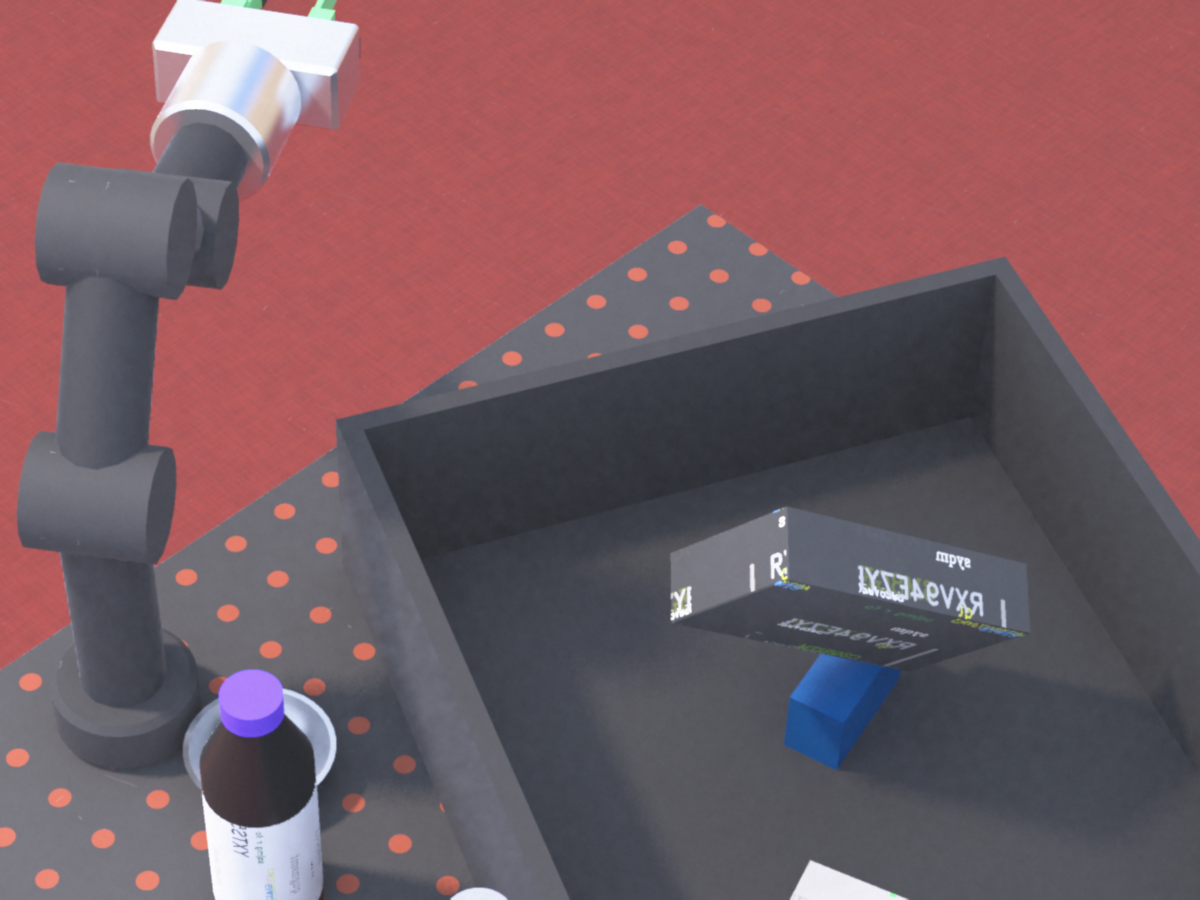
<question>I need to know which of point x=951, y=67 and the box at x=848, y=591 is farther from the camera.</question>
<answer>point x=951, y=67</answer>
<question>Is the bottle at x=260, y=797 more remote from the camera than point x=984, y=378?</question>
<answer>No.</answer>
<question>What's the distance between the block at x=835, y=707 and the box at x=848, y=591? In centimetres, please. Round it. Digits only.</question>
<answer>13</answer>
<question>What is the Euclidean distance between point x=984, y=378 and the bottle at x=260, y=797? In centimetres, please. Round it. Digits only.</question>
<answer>54</answer>
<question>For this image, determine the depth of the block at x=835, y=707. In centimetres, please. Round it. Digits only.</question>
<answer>151</answer>
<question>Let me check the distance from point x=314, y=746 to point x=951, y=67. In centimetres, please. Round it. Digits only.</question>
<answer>210</answer>
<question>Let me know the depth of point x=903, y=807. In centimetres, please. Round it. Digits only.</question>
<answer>151</answer>
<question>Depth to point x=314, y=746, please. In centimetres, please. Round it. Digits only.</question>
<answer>152</answer>
